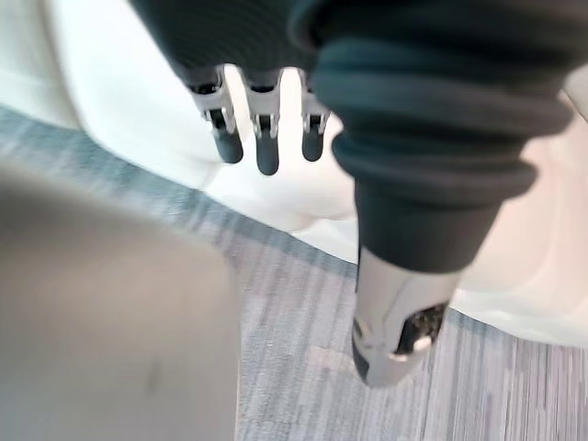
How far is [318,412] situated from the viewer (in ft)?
2.250

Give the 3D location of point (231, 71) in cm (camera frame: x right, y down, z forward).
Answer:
(-6.3, -14.0, 25.0)

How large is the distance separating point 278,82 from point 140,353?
0.546 ft

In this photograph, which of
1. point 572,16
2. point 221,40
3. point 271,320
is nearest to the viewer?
point 572,16

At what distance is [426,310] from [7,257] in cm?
20.9

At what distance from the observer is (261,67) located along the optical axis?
2.66 inches

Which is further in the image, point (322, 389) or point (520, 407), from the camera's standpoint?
point (520, 407)

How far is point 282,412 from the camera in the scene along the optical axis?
0.639 m

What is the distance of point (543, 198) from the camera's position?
0.525m

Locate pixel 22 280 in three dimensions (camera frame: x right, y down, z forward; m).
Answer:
(-0.150, 0.029, 0.149)

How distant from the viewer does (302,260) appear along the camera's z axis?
0.718m

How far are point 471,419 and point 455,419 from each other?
9.0cm

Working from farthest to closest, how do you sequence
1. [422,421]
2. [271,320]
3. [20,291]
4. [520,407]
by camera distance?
[520,407], [422,421], [271,320], [20,291]

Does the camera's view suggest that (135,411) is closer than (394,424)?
Yes

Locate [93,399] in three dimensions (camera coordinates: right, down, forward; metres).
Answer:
(-0.105, 0.087, 0.140)

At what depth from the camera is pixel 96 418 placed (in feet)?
0.457

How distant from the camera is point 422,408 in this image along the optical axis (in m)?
0.856

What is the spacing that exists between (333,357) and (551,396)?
1261mm

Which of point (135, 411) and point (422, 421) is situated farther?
point (422, 421)

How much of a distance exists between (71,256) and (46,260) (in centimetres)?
1.2

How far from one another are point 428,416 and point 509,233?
27.91 inches

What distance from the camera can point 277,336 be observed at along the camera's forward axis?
65.6 cm

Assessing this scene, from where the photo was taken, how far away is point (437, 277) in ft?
0.200
